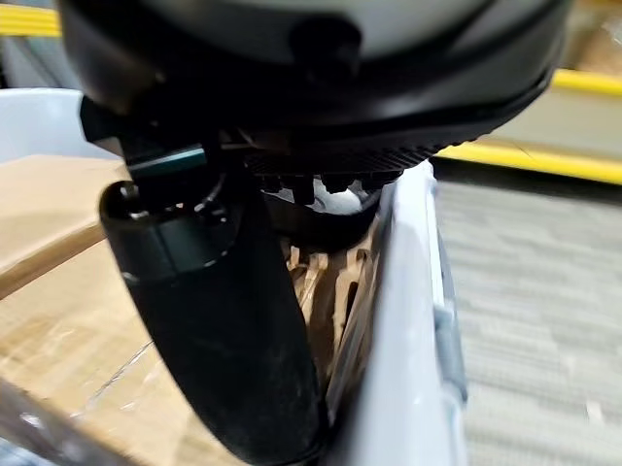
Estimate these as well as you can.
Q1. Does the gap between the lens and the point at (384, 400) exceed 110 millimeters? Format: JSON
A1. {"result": false}

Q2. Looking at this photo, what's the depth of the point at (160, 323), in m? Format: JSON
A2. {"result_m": 0.051}

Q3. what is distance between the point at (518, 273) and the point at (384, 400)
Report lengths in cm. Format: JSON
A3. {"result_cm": 93.2}

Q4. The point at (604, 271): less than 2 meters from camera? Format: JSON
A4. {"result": true}

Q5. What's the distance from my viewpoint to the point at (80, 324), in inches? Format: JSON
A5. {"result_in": 4.8}

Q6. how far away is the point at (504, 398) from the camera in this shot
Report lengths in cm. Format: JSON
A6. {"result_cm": 52.3}

